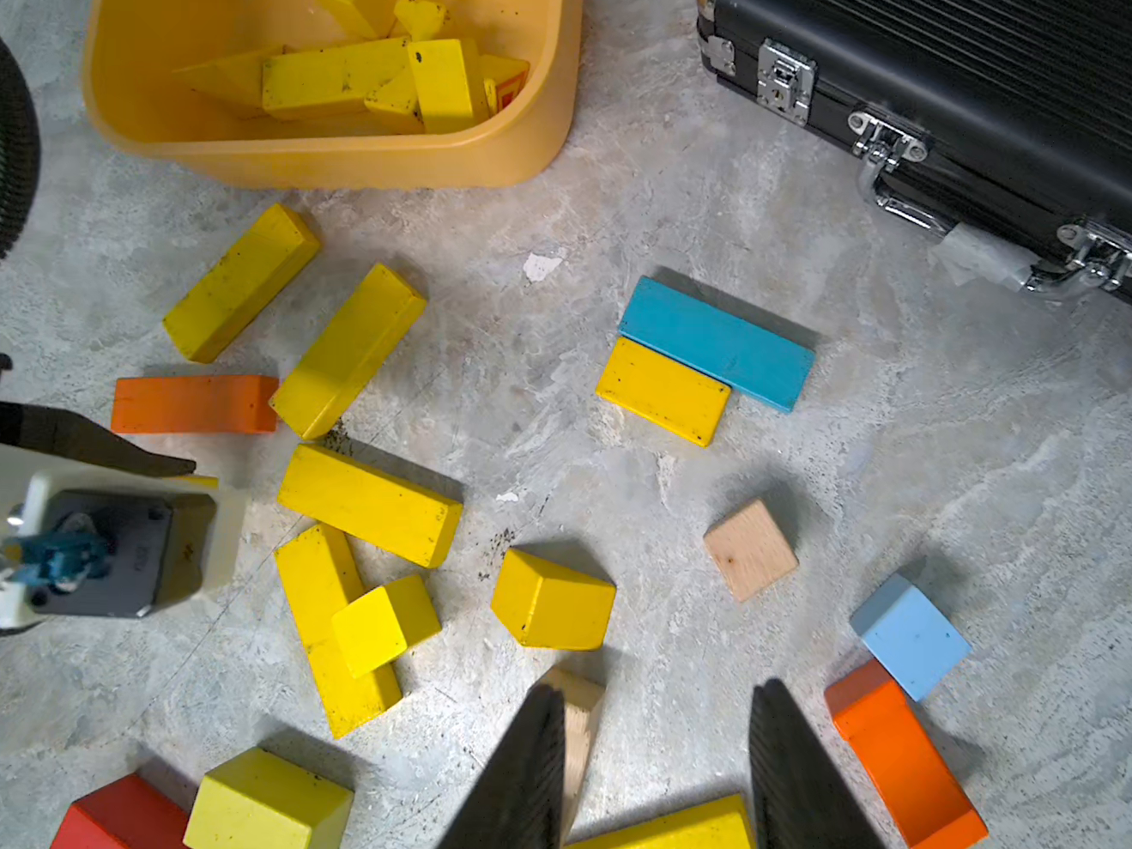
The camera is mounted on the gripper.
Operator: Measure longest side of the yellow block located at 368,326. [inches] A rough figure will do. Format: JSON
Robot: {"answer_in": 4}
